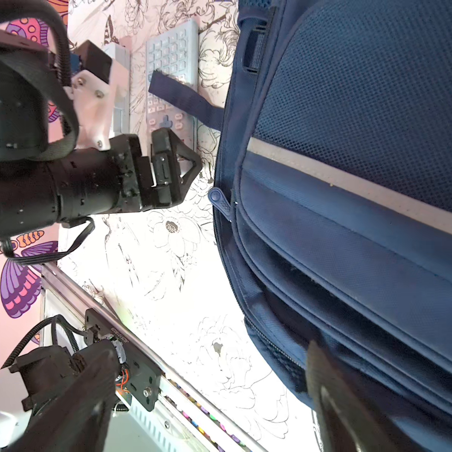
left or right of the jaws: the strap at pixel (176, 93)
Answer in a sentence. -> Pretty sure it's left.
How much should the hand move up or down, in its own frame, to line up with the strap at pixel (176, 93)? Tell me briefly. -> Target offset 0.081 metres up.
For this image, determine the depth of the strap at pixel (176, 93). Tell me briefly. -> Close to 0.289 metres.
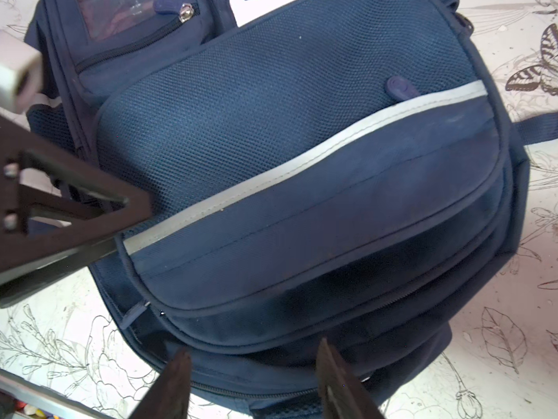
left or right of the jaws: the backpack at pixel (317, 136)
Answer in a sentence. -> Pretty sure it's right.
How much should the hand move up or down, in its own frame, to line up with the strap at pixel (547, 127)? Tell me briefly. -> Target offset 0.046 metres up.
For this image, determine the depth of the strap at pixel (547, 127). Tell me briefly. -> Close to 0.242 metres.
